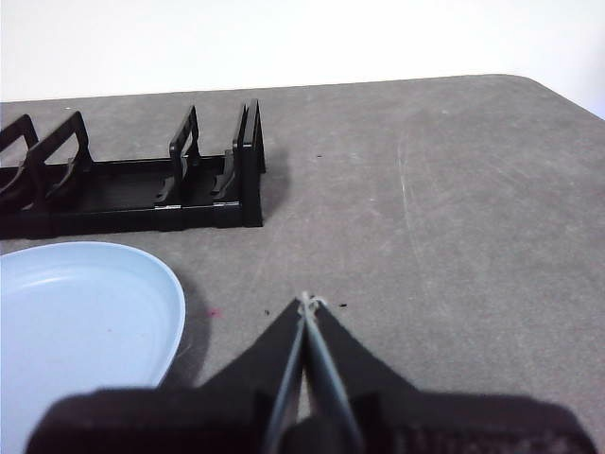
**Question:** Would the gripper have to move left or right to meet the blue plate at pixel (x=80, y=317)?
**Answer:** Left

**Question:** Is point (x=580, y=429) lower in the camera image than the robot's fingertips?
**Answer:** Yes

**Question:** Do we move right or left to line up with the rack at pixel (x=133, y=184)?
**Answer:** Left

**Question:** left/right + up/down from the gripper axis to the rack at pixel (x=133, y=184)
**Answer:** Left 177 mm / down 45 mm

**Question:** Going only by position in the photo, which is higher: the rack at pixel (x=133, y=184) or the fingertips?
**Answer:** The rack at pixel (x=133, y=184)

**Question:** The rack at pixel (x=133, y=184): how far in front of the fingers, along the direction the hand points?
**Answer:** Approximately 302 mm

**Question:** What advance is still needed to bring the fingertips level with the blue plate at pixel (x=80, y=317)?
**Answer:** Approximately 134 mm

